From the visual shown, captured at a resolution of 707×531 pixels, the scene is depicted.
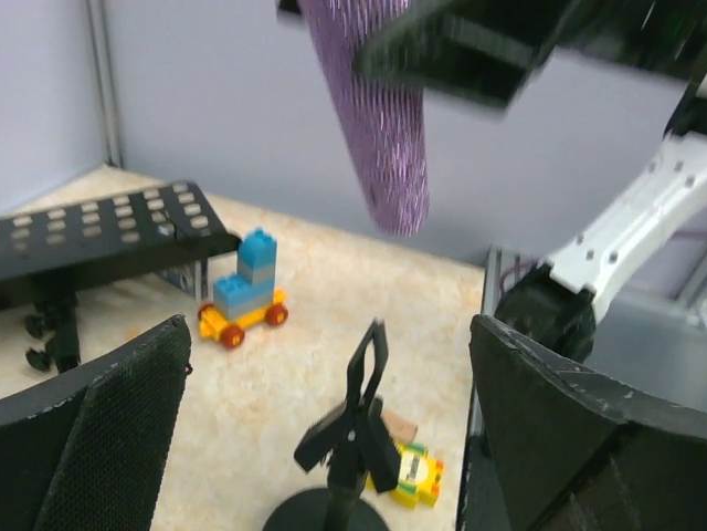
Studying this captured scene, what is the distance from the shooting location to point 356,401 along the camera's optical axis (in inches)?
8.82

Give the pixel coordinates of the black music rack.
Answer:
[31,248]

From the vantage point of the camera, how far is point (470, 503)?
0.426m

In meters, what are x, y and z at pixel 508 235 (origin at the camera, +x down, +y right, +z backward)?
(-0.049, 0.251, -0.788)

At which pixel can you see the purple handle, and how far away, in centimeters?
(375, 112), 18.8 centimeters

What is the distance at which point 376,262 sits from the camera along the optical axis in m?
0.728

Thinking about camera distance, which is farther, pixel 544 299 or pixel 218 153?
pixel 218 153

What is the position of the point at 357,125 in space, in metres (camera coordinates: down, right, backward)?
(-0.057, 0.001, -0.195)

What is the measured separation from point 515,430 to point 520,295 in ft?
1.227

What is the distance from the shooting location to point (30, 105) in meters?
0.718

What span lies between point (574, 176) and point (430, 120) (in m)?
0.228

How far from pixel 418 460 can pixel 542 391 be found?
36.8 cm

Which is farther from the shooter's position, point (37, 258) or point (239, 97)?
point (239, 97)

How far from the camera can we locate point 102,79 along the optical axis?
2.701ft

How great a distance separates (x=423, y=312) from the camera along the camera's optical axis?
645 millimetres

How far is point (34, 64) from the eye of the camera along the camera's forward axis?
707mm

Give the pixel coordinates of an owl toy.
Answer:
[412,476]

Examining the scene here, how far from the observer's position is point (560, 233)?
764 mm

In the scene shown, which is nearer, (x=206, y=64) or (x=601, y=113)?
(x=601, y=113)

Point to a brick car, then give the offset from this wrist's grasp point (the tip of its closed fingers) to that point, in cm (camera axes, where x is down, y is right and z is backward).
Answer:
(246, 293), offset (1.2, -11.2, -38.1)

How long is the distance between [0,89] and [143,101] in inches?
8.91
